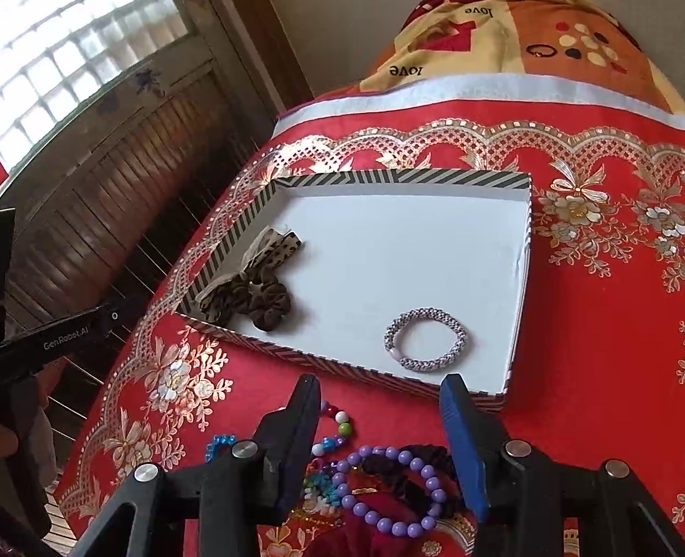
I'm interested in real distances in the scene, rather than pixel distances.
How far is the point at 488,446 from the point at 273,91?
0.90m

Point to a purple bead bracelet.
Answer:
[405,514]

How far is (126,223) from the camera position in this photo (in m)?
0.53

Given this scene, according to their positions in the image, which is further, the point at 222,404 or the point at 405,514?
the point at 222,404

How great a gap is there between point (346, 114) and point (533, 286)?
38.5 centimetres

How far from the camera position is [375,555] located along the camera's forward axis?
154 millimetres

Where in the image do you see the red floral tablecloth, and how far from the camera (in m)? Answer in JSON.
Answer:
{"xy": [649, 348], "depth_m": 0.176}

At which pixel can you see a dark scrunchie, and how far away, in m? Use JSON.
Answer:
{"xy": [416, 481], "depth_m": 0.184}

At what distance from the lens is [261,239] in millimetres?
367

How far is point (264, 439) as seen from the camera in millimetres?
82

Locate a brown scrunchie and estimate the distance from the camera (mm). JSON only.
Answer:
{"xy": [267, 303], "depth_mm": 317}

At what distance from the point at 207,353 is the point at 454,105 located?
1.410 ft

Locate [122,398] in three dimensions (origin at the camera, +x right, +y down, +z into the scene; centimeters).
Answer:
(-28.5, 14.5, 35.0)

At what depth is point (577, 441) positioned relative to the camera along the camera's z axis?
6.48 inches

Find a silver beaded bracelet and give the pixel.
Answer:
(426, 340)

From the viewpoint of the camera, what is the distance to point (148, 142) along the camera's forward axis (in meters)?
0.54

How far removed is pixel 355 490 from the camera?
0.631ft

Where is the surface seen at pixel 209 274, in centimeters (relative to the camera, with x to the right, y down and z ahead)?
(-15.7, -0.6, 38.1)

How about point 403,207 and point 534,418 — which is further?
point 403,207

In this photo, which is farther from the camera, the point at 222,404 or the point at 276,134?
the point at 276,134

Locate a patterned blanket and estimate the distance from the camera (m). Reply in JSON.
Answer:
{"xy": [510, 37], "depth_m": 0.410}

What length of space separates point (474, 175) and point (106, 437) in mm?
529

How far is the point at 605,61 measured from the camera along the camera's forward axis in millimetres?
320
